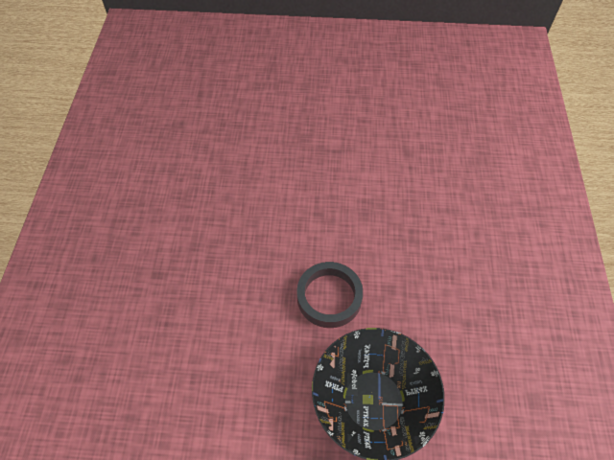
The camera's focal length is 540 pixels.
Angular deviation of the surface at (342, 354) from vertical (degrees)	40 degrees
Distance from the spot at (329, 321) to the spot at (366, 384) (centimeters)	10.2 cm
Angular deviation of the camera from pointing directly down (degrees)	31 degrees
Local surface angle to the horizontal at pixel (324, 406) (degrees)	50 degrees
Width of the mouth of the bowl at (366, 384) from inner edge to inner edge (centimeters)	16.9 cm
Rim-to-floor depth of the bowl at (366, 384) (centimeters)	5.3 cm
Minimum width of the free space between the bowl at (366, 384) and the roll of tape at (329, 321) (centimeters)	4.3 cm
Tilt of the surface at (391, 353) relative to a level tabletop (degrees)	49 degrees
